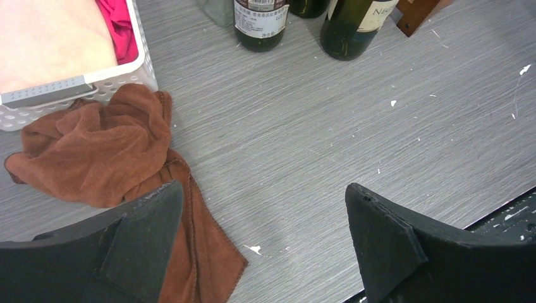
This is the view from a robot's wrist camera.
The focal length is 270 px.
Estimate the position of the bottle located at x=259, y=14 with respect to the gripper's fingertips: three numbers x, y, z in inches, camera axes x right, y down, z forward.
(-0.3, -7.2, 6.8)
